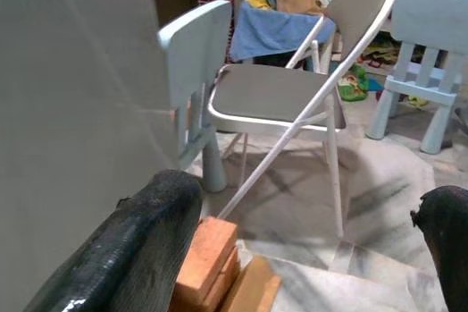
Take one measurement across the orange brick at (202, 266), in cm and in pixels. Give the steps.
True size ≈ 21.1 cm
Opposite edges: (186, 302), (223, 221)
Size in pixels = √((223 − 186)² + (302 − 221)²) = 89 px
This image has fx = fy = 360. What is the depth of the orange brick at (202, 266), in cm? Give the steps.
Distance = focal length × true size ÷ size in pixels = 360 × 21.1 ÷ 89 = 85.3 cm
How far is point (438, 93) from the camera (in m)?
1.44
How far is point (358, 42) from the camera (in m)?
0.78
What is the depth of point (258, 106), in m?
0.96
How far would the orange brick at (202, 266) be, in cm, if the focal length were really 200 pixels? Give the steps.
Distance = focal length × true size ÷ size in pixels = 200 × 21.1 ÷ 89 = 47.4 cm
